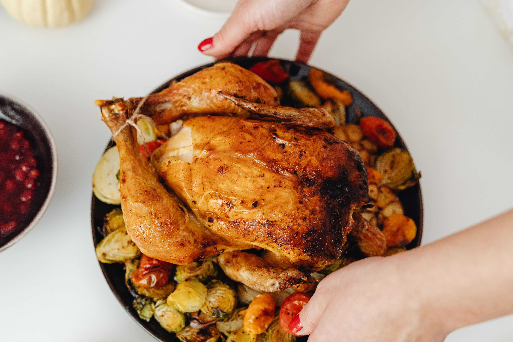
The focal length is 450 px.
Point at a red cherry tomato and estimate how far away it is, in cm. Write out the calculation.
Position in the image: (292, 309)
Opposite edges: (282, 328), (300, 292)
Apparent size = √((300 − 282)² + (328 − 292)²) = 40 px
Real size ≈ 3.2 cm
Depth = focal length × real size ÷ apparent size = 450 × 3.2 ÷ 40 = 36.0 cm
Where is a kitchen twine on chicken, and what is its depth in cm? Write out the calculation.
Position in the image: (134, 123)
Opposite edges: (115, 140), (147, 96)
Apparent size = √((147 − 115)² + (140 − 96)²) = 54 px
Real size ≈ 4.2 cm
Depth = focal length × real size ÷ apparent size = 450 × 4.2 ÷ 54 = 35.0 cm
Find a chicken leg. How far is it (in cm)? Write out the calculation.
Position in the image: (155, 203)
Opposite edges: (101, 108), (191, 262)
Apparent size = √((191 − 101)² + (262 − 108)²) = 178 px
Real size ≈ 13.1 cm
Depth = focal length × real size ÷ apparent size = 450 × 13.1 ÷ 178 = 33.1 cm
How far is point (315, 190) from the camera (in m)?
0.326
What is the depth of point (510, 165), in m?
0.490
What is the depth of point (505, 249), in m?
0.249
